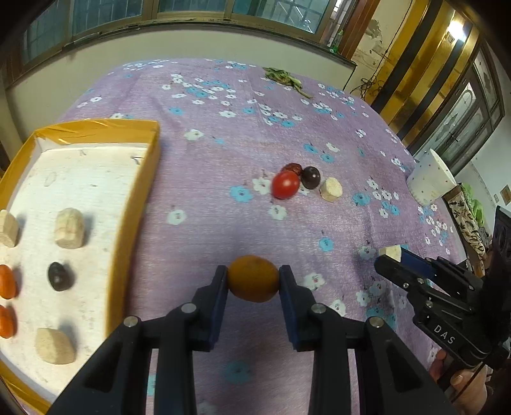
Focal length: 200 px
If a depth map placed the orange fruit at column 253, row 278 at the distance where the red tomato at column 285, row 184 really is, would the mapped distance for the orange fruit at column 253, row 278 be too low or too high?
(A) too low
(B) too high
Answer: B
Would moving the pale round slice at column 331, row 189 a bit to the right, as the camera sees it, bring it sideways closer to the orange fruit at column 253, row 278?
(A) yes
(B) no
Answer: B
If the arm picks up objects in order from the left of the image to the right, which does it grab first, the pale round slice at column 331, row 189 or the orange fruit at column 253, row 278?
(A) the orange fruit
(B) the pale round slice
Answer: A
